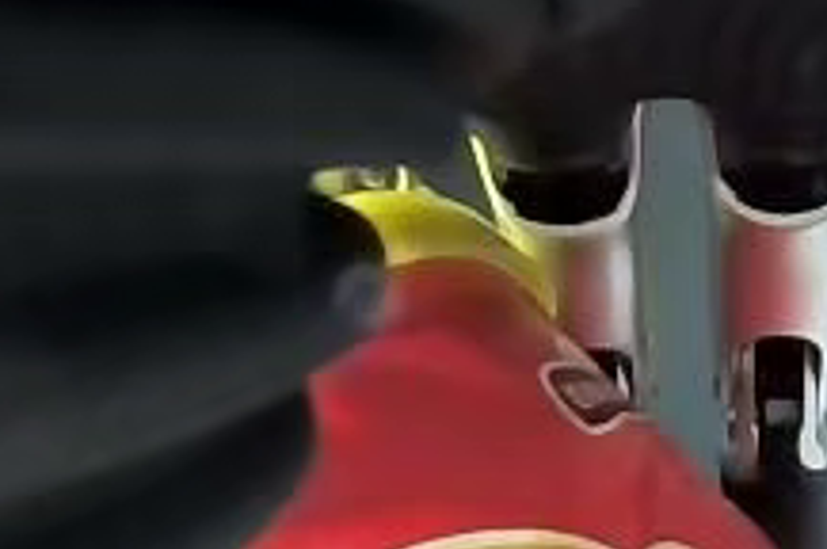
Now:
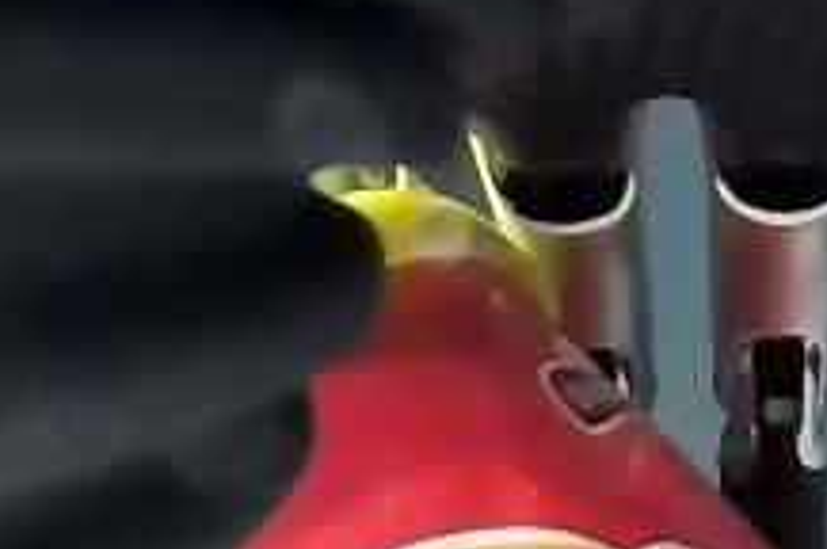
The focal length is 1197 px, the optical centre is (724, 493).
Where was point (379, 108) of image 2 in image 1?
on the gripper
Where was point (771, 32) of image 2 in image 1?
on the gripper
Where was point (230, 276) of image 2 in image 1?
on the gripper
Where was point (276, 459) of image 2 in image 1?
on the gripper
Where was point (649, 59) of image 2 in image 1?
on the gripper
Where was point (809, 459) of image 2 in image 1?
on the gripper
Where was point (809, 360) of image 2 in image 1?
on the gripper
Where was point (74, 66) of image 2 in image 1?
on the gripper
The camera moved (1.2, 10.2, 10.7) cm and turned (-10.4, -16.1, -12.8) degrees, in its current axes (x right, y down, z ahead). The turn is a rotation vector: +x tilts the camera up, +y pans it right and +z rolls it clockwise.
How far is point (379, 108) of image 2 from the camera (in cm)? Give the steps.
In image 1: it moves with the camera, so can't triangulate
Depth ~ 6.1 cm
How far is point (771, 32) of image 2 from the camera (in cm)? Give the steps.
In image 1: it moves with the camera, so can't triangulate
Depth ~ 8.1 cm
